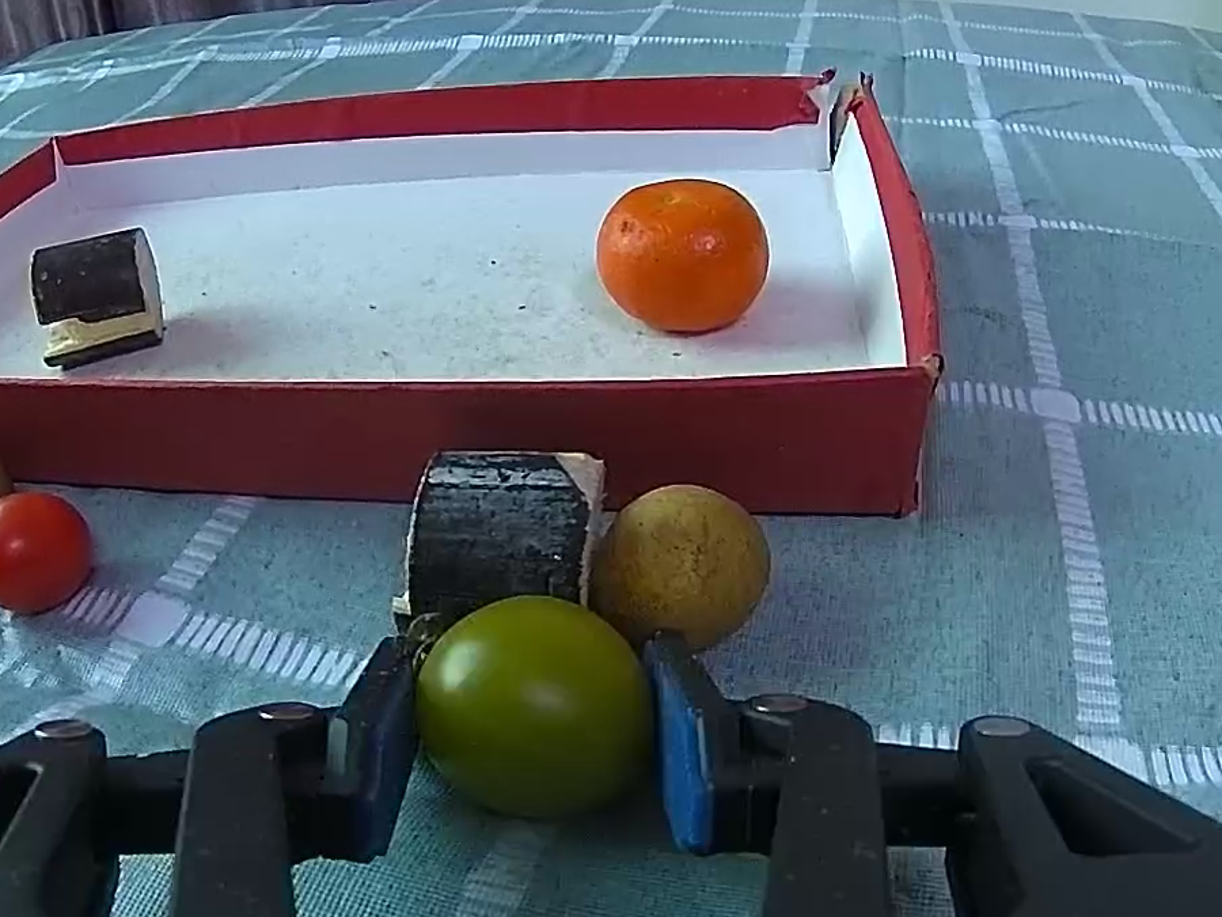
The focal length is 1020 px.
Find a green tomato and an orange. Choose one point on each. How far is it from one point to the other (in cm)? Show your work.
Green tomato: at (530, 701), depth ~ 12.1 cm
Orange: at (680, 247), depth ~ 24.9 cm
Offset across the image ~ 8.6 cm
Depth offset = 24.9 - 12.1 = 12.8 cm
Straight-line distance = sqrt(offset across the image**2 + depth offset**2) = sqrt(8.6**2 + 12.8**2) = 15.4 cm
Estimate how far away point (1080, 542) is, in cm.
18.5
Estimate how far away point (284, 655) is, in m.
0.186
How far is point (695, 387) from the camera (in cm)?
18.4
